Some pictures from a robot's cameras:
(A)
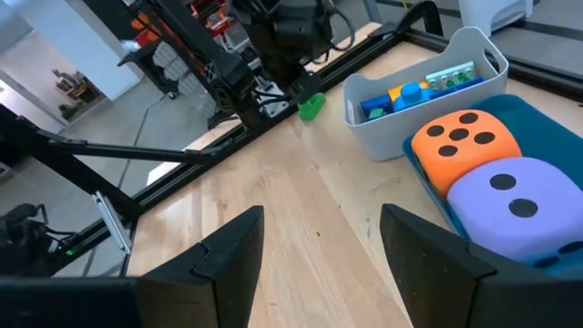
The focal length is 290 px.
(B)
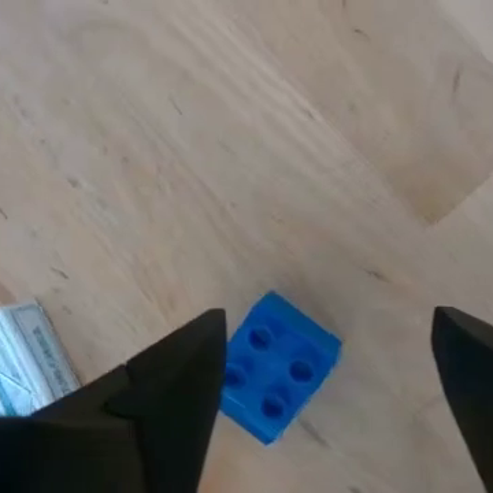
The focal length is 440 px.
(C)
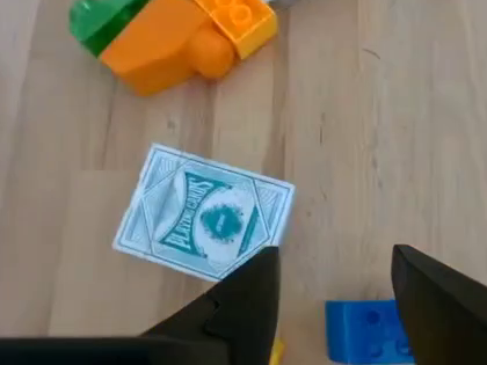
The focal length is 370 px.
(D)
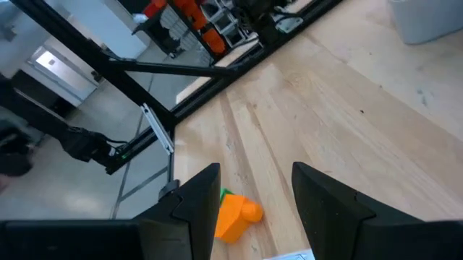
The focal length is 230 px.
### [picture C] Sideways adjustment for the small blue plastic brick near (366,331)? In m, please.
Right by 0.025 metres.

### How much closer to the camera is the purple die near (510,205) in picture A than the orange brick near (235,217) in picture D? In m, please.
0.096 metres.

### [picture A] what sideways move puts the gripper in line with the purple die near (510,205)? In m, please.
Right by 0.155 metres.

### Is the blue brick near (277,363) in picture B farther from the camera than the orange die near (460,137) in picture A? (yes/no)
No.

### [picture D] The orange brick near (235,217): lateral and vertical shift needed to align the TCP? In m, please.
Left by 0.007 metres, down by 0.166 metres.

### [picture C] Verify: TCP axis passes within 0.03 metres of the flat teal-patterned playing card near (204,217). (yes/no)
No.

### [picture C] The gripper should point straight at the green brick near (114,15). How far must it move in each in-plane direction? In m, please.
Left by 0.123 metres, up by 0.079 metres.

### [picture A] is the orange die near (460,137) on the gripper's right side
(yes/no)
Yes.

